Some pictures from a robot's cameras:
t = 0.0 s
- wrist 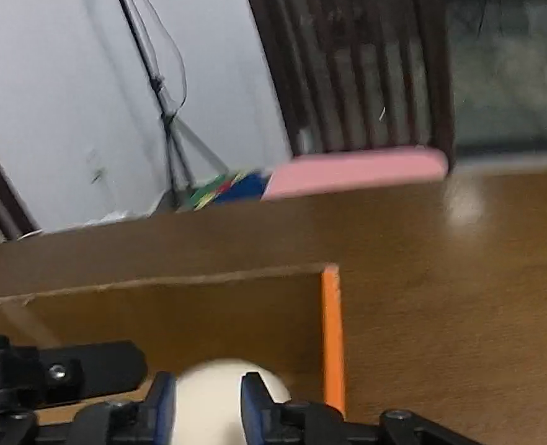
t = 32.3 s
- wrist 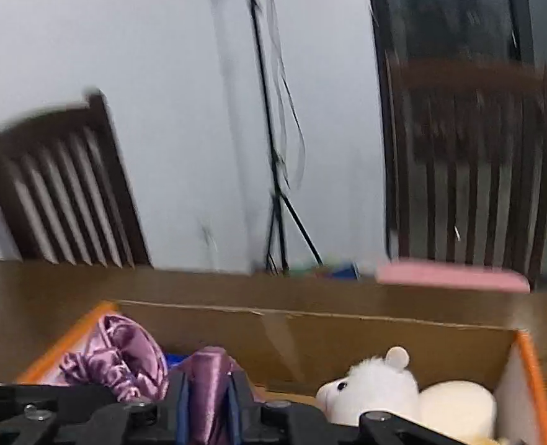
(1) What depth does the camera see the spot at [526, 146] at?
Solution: 42.2 in from the camera.
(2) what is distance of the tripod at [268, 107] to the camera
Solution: That's 63.1 in.
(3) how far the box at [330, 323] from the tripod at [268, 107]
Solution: 53.8 in
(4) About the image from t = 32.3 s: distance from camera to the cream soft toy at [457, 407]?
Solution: The cream soft toy at [457, 407] sits about 10.5 in away.
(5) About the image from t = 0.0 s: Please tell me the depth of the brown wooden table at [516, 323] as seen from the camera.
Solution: Roughly 8.9 in from the viewpoint.
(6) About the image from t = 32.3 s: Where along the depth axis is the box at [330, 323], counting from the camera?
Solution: Around 12.7 in.
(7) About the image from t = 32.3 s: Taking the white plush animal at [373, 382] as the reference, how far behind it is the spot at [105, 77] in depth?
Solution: 32.9 in farther.
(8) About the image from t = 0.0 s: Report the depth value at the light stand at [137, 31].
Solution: It's about 57.8 in away.
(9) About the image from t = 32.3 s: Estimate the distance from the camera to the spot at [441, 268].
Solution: Estimated at 41.6 in.
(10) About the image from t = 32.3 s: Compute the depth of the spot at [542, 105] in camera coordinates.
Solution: I'd estimate 34.3 in.
